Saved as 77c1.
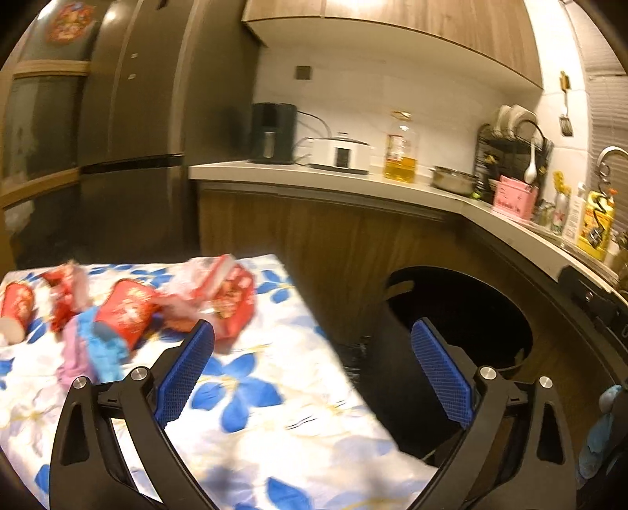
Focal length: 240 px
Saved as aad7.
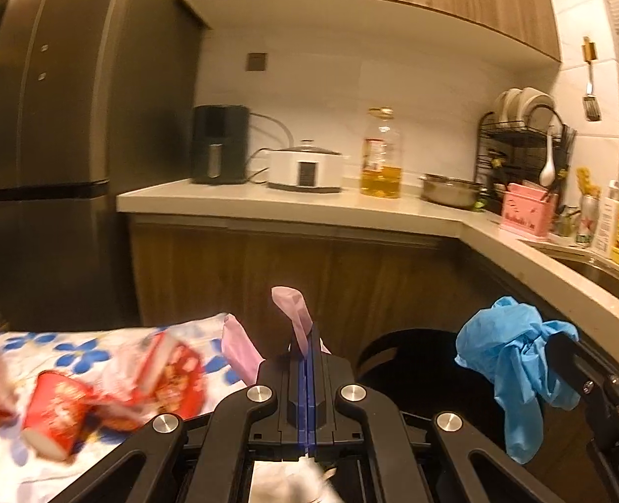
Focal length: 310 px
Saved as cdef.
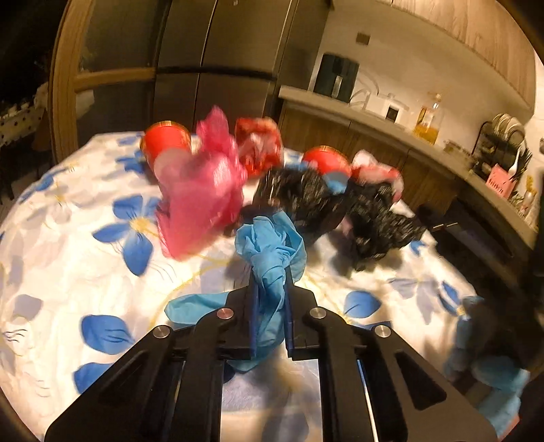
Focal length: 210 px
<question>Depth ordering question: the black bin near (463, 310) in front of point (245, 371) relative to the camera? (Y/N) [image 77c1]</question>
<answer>N</answer>
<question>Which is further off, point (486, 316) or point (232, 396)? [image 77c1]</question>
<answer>Point (486, 316)</answer>
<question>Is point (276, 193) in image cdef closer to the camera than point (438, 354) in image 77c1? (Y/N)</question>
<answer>N</answer>
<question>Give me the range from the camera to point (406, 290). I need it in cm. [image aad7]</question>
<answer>About 84.1 centimeters</answer>
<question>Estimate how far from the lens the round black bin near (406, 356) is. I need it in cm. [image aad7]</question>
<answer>About 37.9 centimeters</answer>
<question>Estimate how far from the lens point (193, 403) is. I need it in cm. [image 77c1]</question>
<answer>About 17.4 centimeters</answer>
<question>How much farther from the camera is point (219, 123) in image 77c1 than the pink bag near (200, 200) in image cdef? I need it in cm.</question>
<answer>73.9 centimeters</answer>
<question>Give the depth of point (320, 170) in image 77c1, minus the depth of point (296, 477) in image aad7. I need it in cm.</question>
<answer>60.6 centimeters</answer>
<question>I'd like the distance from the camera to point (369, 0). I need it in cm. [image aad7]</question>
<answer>About 78.0 centimeters</answer>
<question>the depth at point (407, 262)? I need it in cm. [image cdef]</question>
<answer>About 22.6 centimeters</answer>
